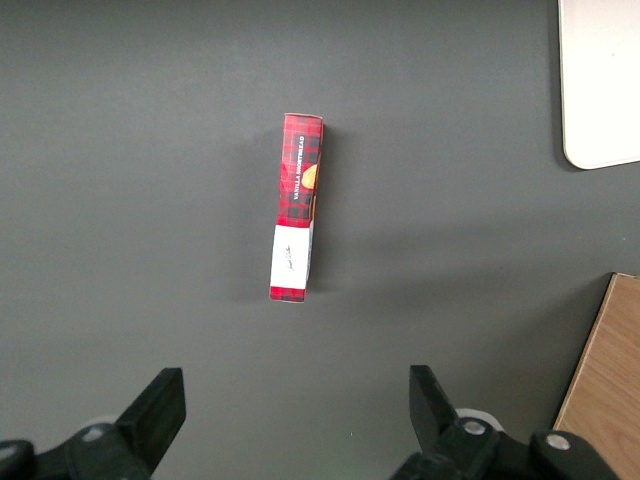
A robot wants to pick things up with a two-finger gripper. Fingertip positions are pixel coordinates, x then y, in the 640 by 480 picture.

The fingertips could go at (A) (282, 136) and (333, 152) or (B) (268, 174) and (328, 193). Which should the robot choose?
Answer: B

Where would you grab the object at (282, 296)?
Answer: [[271, 207], [322, 212]]

